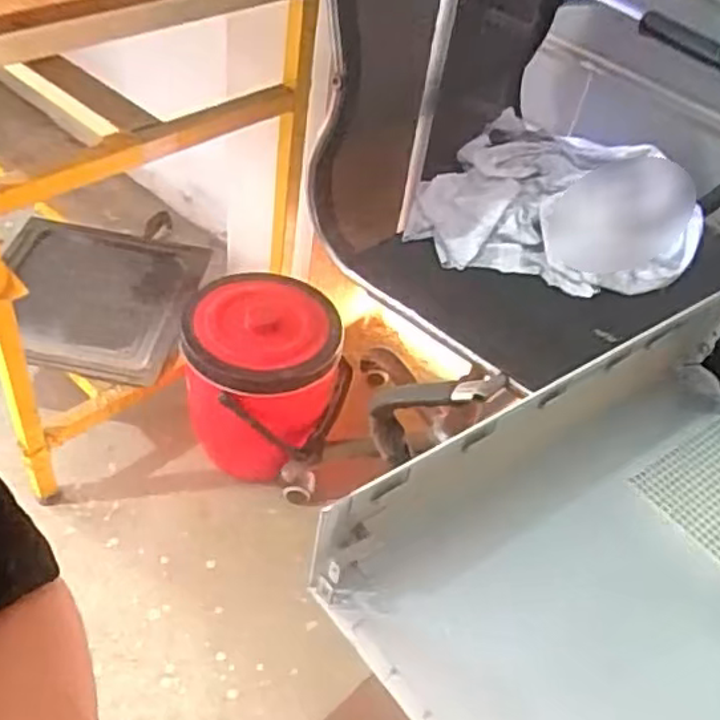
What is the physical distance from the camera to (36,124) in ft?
6.125

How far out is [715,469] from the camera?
0.472m

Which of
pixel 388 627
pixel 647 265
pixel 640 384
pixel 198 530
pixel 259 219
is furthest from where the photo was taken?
pixel 259 219

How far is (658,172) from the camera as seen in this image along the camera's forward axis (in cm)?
109.2

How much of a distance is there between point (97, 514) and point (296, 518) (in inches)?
12.36

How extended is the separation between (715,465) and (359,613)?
251mm

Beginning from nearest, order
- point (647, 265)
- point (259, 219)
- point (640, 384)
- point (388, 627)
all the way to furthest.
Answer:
point (388, 627) < point (640, 384) < point (647, 265) < point (259, 219)

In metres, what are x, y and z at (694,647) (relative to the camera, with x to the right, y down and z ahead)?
(0.167, 0.144, 0.375)

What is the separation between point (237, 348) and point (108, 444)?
12.89 inches

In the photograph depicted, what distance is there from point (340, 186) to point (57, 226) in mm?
545

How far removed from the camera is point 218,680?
1.025 meters

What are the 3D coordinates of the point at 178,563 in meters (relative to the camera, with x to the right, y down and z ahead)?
(-0.278, 0.312, 1.146)

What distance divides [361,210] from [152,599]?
67.7 centimetres

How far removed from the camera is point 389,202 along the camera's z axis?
4.070ft

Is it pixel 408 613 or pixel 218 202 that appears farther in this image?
pixel 218 202

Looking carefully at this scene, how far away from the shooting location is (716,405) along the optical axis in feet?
1.691

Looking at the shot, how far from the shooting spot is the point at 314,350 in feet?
3.714

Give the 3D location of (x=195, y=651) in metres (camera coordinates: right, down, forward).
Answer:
(-0.233, 0.412, 1.046)

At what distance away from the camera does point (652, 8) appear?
3.543 ft

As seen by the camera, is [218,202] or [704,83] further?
[218,202]

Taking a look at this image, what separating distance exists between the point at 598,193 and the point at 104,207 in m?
1.079

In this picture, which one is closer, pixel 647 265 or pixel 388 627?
pixel 388 627

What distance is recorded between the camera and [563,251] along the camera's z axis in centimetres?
101.4
